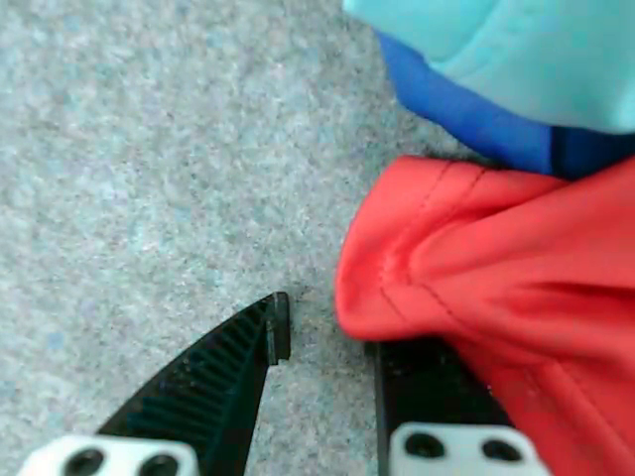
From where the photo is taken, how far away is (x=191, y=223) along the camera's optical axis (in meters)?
0.119

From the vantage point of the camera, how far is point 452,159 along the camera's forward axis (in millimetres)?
112

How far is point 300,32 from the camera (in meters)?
0.107

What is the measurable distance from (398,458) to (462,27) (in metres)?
0.065

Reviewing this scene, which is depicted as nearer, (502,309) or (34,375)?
(502,309)

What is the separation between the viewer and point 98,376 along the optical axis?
130mm

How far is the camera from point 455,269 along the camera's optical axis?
0.096m

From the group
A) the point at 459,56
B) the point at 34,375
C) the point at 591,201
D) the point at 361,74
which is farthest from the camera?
the point at 34,375

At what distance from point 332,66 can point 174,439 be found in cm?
8.6

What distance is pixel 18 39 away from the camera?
0.113 metres

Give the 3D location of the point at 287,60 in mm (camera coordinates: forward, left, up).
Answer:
(109, 4, 41)

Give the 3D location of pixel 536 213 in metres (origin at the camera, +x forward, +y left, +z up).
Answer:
(0.090, -0.046, 0.004)

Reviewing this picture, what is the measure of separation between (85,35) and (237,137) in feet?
0.146

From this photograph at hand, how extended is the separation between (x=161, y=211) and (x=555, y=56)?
0.308 feet

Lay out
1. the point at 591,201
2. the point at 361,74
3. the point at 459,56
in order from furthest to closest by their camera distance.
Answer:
the point at 361,74 → the point at 591,201 → the point at 459,56

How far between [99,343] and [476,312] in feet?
0.330

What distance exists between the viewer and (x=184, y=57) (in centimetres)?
11.1

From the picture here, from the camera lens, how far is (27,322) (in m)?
0.129

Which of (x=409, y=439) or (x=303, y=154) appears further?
(x=303, y=154)

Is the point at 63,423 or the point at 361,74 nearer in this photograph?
the point at 361,74

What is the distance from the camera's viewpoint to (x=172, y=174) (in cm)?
11.7

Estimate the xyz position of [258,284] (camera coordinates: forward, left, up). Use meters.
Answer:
(0.121, 0.012, -0.014)

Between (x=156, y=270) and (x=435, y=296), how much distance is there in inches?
2.86
